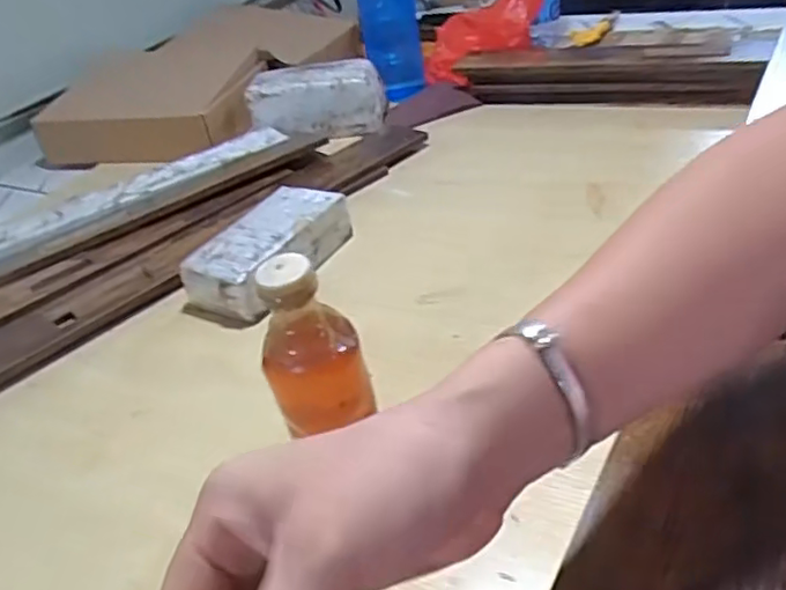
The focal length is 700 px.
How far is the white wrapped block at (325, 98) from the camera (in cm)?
116.6
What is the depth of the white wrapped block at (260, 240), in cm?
84.0
